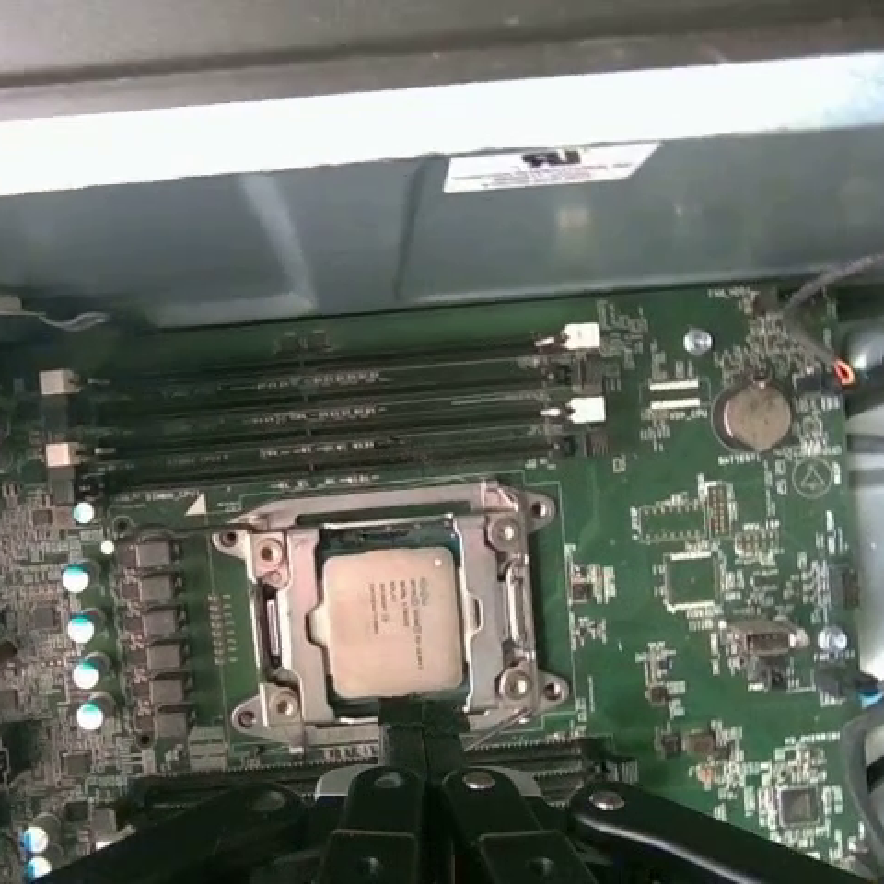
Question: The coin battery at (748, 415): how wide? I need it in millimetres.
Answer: 23 mm

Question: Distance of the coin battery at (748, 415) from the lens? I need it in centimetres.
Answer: 21.7 cm

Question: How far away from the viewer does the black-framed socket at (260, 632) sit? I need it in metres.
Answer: 0.217 m

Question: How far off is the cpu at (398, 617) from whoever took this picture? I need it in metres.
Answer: 0.216 m

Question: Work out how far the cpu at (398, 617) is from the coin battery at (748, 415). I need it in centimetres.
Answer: 12.1 cm

